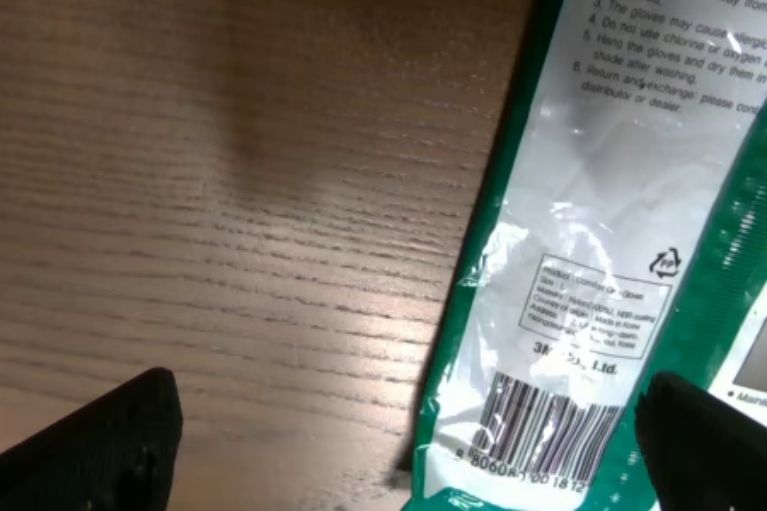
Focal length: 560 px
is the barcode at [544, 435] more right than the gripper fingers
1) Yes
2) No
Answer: 1
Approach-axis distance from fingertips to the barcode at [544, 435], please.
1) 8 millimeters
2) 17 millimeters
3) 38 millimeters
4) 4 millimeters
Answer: 3
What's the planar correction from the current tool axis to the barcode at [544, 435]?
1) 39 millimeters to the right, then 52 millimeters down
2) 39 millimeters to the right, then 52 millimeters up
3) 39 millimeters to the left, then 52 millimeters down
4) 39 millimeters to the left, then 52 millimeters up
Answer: 1
